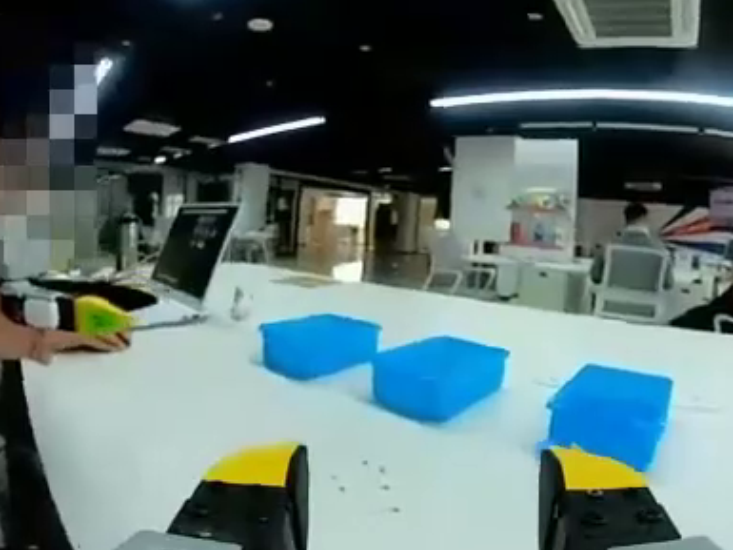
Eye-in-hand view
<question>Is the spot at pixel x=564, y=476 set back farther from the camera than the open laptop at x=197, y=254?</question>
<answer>No.</answer>
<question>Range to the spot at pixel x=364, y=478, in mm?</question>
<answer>It's 313mm away.</answer>
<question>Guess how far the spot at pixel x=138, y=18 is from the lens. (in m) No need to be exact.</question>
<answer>Somewhere near 2.55m.</answer>
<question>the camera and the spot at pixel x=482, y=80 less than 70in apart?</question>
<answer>No.</answer>
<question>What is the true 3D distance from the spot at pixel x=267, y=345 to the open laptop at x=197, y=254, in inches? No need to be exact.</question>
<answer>Best guess: 16in.</answer>
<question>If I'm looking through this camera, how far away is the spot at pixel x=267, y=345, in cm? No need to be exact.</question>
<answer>Estimated at 58cm.</answer>
